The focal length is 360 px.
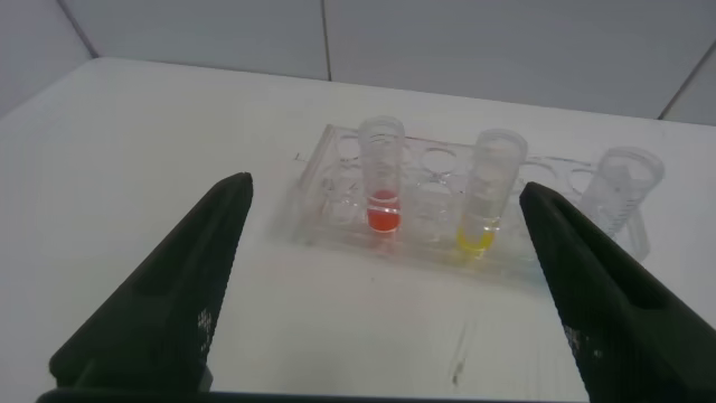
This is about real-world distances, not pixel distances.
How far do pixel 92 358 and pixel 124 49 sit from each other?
613mm

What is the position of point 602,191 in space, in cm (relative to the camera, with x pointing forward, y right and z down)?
(22.0, 15.1, -0.8)

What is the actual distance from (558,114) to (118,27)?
1.965ft

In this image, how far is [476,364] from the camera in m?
0.254

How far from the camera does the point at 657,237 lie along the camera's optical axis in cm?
31.7

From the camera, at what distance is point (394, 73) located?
0.458 m

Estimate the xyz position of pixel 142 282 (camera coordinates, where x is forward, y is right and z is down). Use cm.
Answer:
(7.6, -4.5, 1.6)

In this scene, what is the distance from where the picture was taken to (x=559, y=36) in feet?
1.244

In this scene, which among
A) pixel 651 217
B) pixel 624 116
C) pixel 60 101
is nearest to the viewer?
pixel 651 217

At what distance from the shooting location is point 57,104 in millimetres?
475

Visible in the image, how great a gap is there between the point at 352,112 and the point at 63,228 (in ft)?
1.060

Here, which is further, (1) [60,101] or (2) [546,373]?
(1) [60,101]

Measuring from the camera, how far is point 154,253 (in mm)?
83

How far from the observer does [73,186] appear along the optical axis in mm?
377

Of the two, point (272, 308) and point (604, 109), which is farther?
point (604, 109)

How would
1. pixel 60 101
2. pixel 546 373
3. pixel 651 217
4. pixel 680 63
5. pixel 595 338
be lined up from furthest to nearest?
pixel 60 101, pixel 680 63, pixel 651 217, pixel 546 373, pixel 595 338

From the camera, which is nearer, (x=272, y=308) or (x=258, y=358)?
(x=258, y=358)

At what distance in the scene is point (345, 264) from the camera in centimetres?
30.9

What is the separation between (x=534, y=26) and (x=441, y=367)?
0.351 metres

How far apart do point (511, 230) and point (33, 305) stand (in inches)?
15.39

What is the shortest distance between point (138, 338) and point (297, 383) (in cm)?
20.9

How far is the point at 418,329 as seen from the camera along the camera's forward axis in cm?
27.1

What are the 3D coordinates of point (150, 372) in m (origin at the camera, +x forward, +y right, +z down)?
(0.063, -0.036, 0.029)
